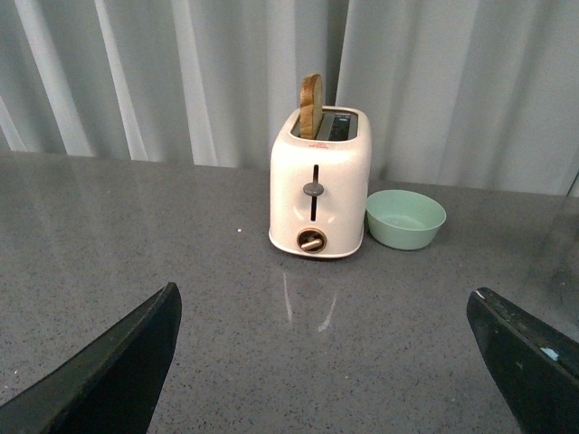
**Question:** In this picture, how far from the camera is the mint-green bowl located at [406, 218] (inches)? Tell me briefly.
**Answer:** Roughly 23.5 inches.

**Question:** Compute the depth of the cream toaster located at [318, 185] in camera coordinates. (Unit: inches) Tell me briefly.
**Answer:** Looks like 16.7 inches.

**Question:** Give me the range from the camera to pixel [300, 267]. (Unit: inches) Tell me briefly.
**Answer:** Maybe 19.5 inches.

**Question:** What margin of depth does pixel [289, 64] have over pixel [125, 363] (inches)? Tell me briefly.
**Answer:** Depth difference is 21.8 inches.

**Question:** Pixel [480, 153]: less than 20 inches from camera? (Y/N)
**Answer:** N

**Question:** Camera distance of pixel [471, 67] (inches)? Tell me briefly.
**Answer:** Roughly 23.6 inches.

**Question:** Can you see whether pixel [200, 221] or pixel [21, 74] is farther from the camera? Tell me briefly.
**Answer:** The farther one is pixel [21, 74].

